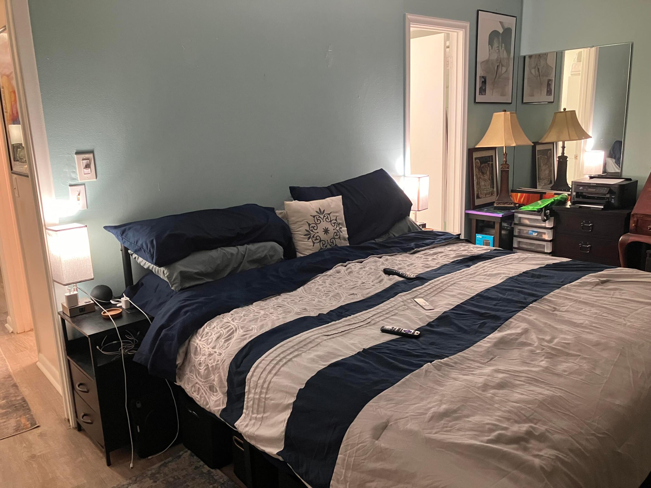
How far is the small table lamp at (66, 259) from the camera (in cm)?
236.4
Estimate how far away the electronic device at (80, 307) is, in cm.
240.3
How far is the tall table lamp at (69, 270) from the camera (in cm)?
236.4
